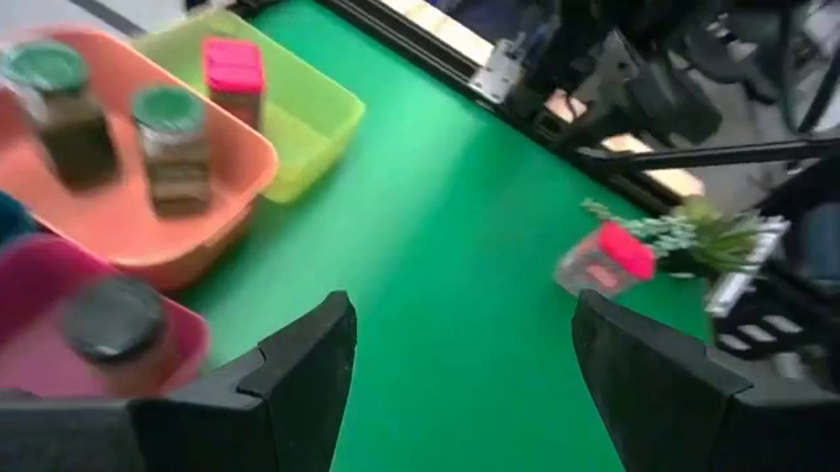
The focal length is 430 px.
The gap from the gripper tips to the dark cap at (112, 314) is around 7.8 in.
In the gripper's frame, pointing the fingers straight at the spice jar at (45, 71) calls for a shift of 9.8 in left and 2.6 in up.
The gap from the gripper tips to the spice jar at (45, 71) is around 12.6 in.
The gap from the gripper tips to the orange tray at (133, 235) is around 13.2 in.
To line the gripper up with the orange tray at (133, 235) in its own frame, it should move 9.6 in left and 2.2 in down.
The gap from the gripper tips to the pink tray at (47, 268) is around 11.7 in.
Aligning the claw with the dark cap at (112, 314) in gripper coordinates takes 6.6 in left and 2.1 in down.
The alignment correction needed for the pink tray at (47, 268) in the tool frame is 9.9 in left and 2.1 in down.
